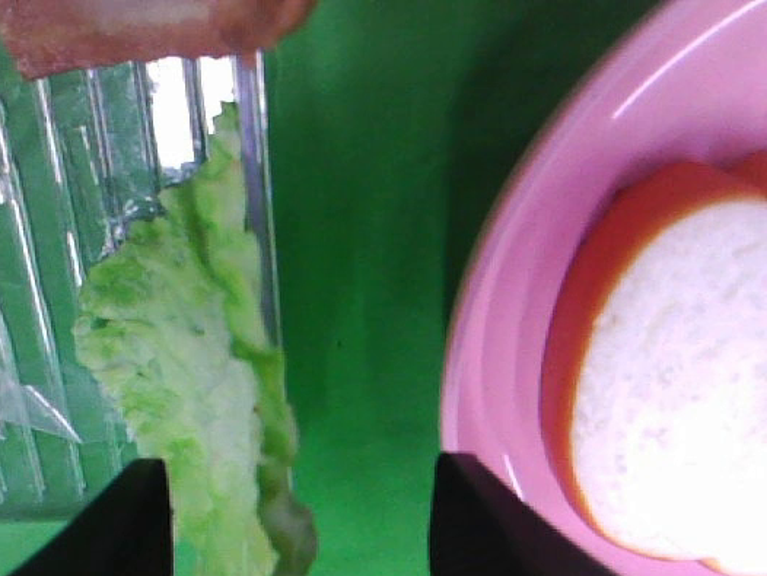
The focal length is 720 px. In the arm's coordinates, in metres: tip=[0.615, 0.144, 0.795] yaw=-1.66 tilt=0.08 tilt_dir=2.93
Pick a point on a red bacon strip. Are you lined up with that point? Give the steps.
Red bacon strip: pixel (127, 29)
Spot straight below the gripper: (297, 507)
Error right in the image ≈ -0.037 m
Error up in the image ≈ 0.069 m
Image right, in the arm's axes = (cos(yaw), sin(yaw)) = (cos(-1.66), sin(-1.66)) = (-0.089, -0.996)
Image up, in the arm's axes = (-sin(yaw), cos(yaw)) = (0.996, -0.089)
Move = error right × image right + error up × image up = -0.037 × (-0.089, -0.996) + 0.069 × (0.996, -0.089) = (0.072, 0.031) m
Goal = tip + move = (0.615, 0.144) + (0.072, 0.031) = (0.687, 0.175) m
Length of the move = √(0.072² + 0.031²) = 0.078 m
Lined up (within 0.02 m)? 0.078 ≥ 0.02, so no
